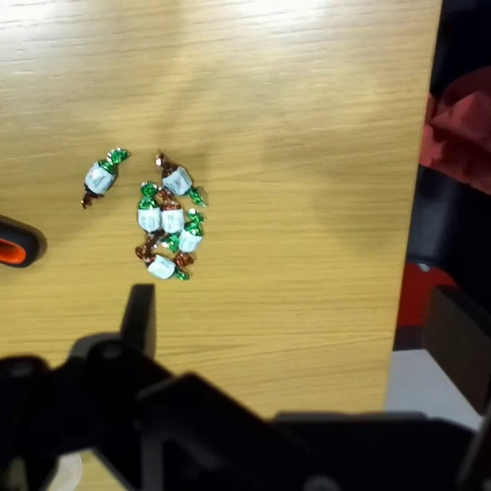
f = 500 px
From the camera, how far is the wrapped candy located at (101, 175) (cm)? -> roughly 42.6 cm
